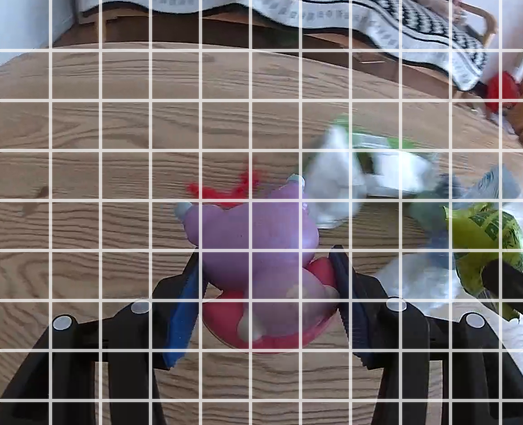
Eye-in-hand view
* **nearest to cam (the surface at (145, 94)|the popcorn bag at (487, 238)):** the popcorn bag at (487, 238)
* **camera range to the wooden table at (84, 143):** 23cm
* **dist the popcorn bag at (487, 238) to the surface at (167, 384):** 22cm
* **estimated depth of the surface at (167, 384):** 15cm
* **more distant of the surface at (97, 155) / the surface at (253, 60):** the surface at (253, 60)
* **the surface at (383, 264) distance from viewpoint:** 23cm
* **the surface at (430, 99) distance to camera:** 41cm
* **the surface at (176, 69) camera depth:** 31cm
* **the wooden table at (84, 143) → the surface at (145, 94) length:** 9cm
